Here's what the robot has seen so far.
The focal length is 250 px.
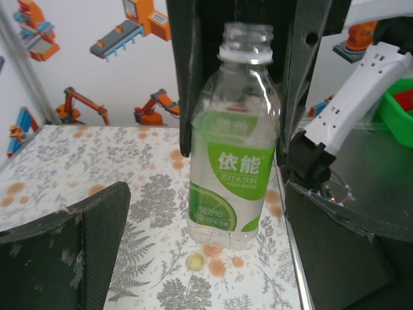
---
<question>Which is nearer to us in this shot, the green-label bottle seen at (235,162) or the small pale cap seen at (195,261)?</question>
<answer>The green-label bottle</answer>
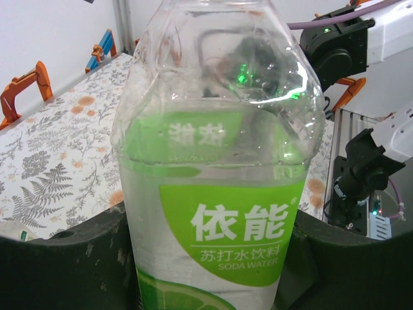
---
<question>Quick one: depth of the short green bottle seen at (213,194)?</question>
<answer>6.1 cm</answer>
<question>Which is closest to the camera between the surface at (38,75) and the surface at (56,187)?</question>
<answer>The surface at (56,187)</answer>
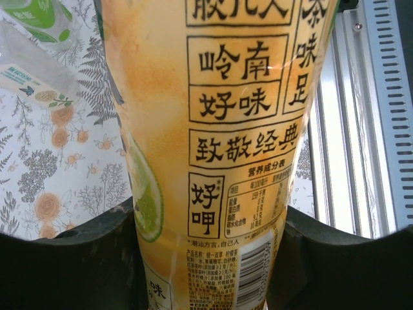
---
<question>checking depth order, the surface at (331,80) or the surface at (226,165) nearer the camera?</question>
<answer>The surface at (226,165)</answer>
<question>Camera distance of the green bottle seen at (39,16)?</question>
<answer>34.7 cm</answer>
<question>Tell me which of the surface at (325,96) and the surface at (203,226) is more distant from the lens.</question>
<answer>The surface at (325,96)</answer>
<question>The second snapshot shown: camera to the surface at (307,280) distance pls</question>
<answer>6.6 cm</answer>
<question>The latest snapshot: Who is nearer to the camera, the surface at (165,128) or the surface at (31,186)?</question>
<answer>The surface at (165,128)</answer>
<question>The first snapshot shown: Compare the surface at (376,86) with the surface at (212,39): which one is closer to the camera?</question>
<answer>The surface at (212,39)</answer>
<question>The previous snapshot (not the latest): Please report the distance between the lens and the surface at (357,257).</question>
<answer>4.9 cm</answer>
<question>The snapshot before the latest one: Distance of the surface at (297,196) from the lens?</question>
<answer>6.7 cm</answer>
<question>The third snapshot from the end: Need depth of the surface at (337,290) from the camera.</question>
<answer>9.2 cm</answer>
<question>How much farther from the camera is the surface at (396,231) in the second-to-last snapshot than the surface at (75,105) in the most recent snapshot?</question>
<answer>9.5 cm</answer>
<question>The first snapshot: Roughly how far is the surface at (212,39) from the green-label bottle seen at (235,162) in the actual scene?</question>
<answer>10.2 cm</answer>
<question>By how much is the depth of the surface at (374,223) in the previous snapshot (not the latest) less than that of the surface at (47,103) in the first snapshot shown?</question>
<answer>32.5 cm</answer>
